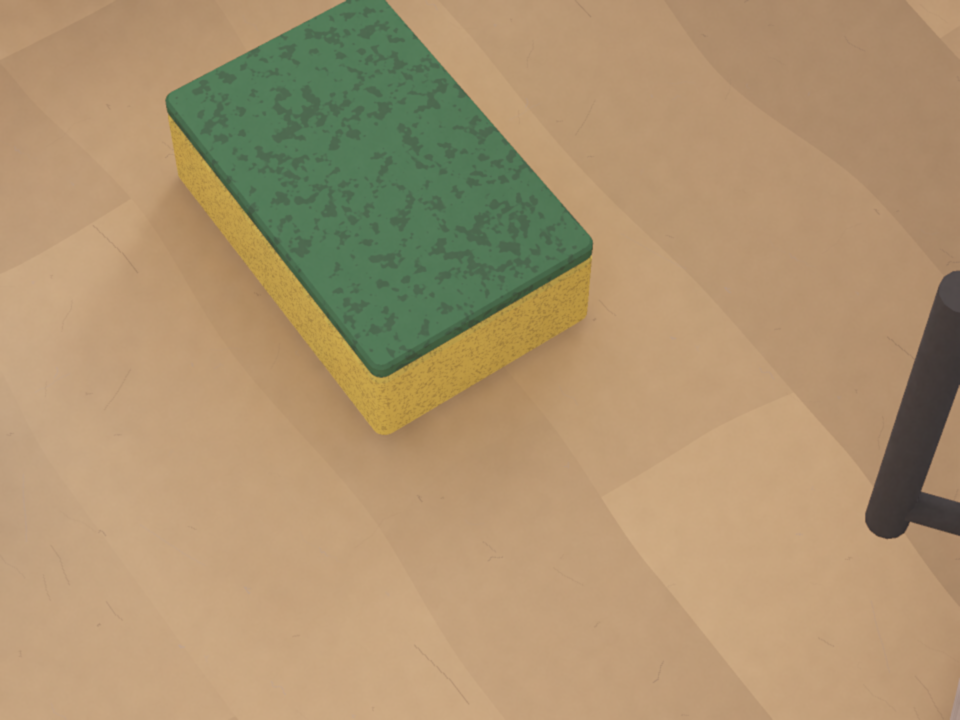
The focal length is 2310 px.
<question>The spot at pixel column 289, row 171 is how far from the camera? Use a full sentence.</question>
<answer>The depth of the spot at pixel column 289, row 171 is 63.9 centimetres.</answer>
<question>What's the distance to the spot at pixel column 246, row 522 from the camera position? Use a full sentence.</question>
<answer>The spot at pixel column 246, row 522 lies at roughly 62.5 centimetres from the camera.</answer>
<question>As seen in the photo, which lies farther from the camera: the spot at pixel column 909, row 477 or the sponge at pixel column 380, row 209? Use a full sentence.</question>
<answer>Of the spot at pixel column 909, row 477 and the sponge at pixel column 380, row 209, the one with the larger depth is the sponge at pixel column 380, row 209.</answer>
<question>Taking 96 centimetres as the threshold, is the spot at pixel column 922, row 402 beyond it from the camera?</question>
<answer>no</answer>
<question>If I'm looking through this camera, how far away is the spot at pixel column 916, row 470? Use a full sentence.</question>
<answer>The distance between the lens and the spot at pixel column 916, row 470 is 53.5 centimetres.</answer>
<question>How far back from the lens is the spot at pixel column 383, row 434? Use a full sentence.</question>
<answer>In this image, the depth of the spot at pixel column 383, row 434 is roughly 63.7 centimetres.</answer>
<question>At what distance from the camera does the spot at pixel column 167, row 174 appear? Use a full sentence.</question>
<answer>Along the camera's viewing axis, the spot at pixel column 167, row 174 is 68.5 centimetres out.</answer>
